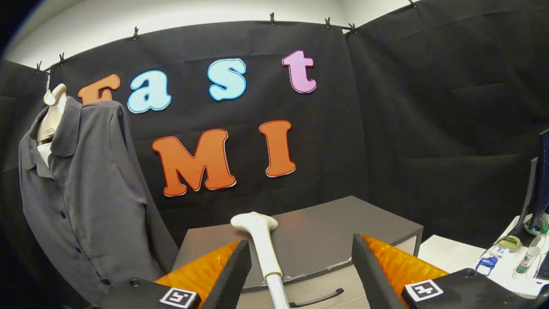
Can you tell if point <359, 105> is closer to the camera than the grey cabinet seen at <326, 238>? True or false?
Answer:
false
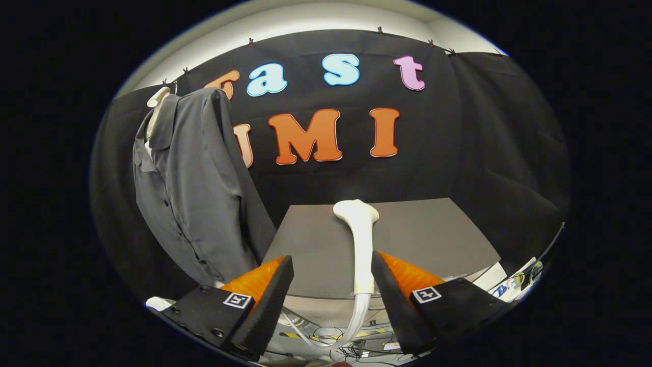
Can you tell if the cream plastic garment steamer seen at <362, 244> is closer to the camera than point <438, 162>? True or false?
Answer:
true
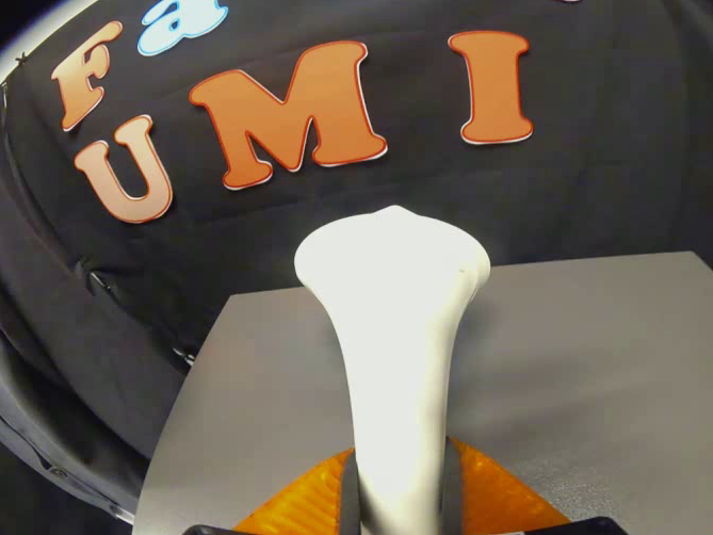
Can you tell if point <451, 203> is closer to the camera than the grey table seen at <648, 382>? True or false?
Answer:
false
